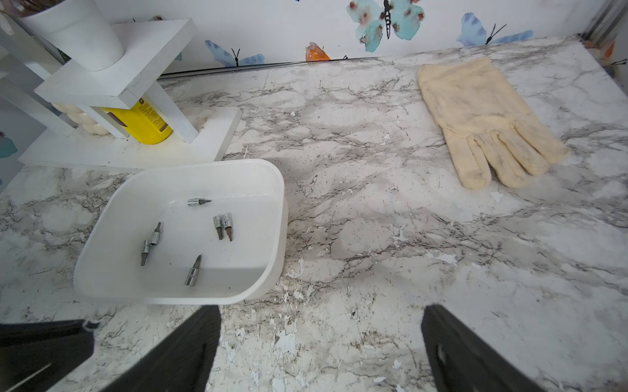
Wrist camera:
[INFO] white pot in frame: yes
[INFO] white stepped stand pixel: 136,67
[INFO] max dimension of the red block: can't see any red block
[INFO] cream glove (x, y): 486,122
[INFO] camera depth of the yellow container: 36.6 centimeters
